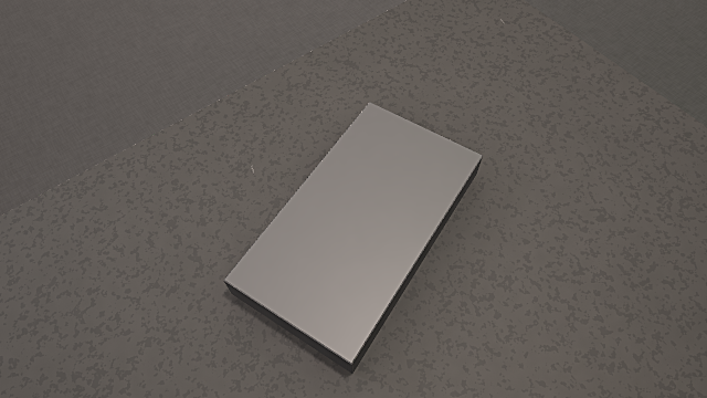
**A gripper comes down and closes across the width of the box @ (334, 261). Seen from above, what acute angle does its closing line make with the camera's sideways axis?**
About 34 deg

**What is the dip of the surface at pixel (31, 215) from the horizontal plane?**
About 0 deg

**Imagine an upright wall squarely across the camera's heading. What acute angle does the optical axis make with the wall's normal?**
About 59 deg

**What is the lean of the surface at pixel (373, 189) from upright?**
About 90 deg

